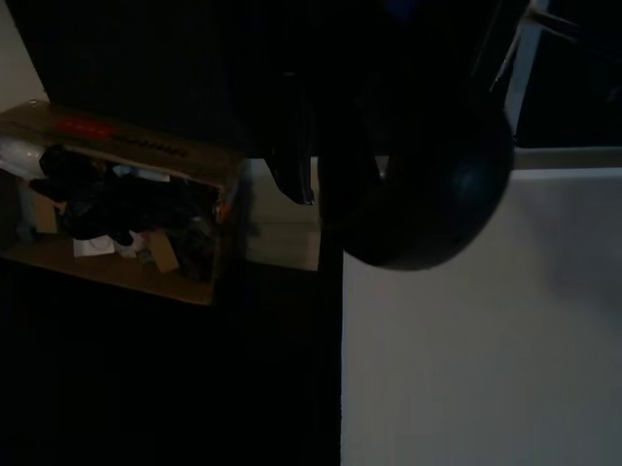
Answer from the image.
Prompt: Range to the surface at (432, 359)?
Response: 15.6 in

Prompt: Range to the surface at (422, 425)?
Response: 13.4 in

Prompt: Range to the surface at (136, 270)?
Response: 30.5 in

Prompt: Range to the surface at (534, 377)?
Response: 14.9 in

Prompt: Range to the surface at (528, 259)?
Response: 20.4 in

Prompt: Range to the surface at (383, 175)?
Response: 2.6 in

